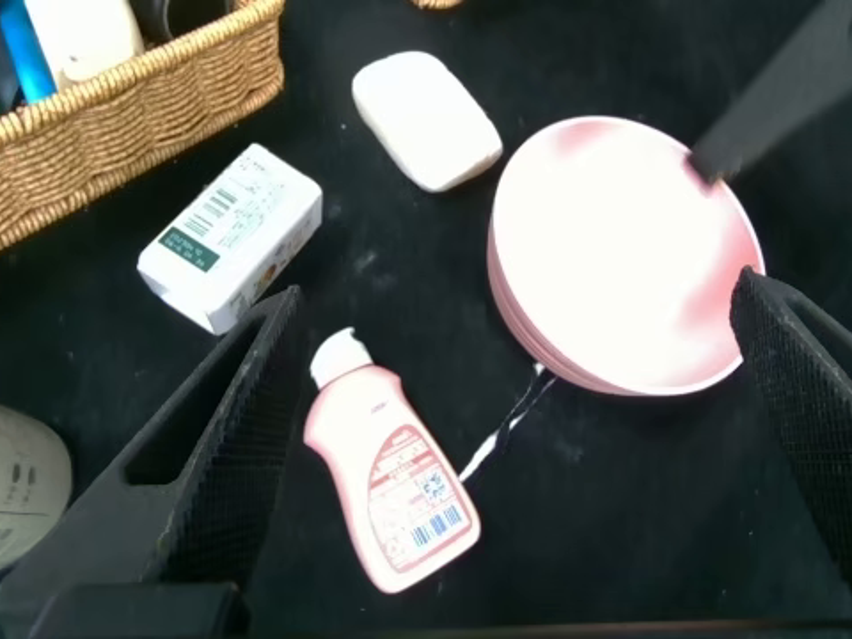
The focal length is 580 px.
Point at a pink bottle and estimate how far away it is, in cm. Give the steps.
Pixel: (407, 506)
Edges: (316, 352), (436, 568)
Apparent size = √((436 − 316)² + (568 − 352)²) = 247 px
Physical size ≈ 11.1 cm
Distance from the camera = focal length × physical size / apparent size = 580 × 11.1 / 247 = 26.1 cm
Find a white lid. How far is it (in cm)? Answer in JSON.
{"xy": [339, 355], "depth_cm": 26.7}
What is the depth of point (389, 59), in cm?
34.1
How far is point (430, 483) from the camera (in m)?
0.251
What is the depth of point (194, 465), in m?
0.076
